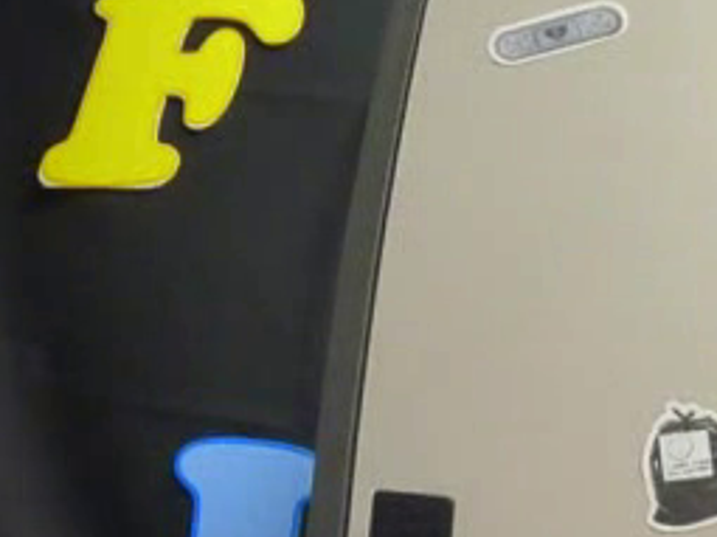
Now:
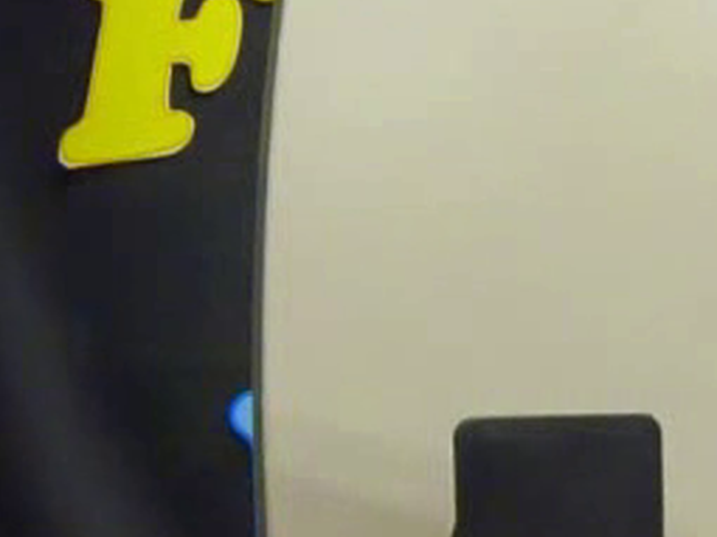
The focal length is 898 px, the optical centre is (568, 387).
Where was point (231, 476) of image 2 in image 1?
[168, 521]
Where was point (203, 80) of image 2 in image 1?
[195, 116]
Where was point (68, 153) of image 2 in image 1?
[49, 171]
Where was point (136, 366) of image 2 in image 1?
[84, 394]
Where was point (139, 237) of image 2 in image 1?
[107, 268]
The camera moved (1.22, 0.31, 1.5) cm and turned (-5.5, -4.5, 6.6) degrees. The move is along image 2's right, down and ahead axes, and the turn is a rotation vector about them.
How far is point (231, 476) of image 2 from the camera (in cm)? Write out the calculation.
Match in image 1: (168, 521)
Lens distortion: too large to triangulate
Depth by eye ~ 80.1 cm
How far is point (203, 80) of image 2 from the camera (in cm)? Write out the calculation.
Match in image 1: (195, 116)
Lens distortion: too large to triangulate
Depth by eye ~ 84.0 cm
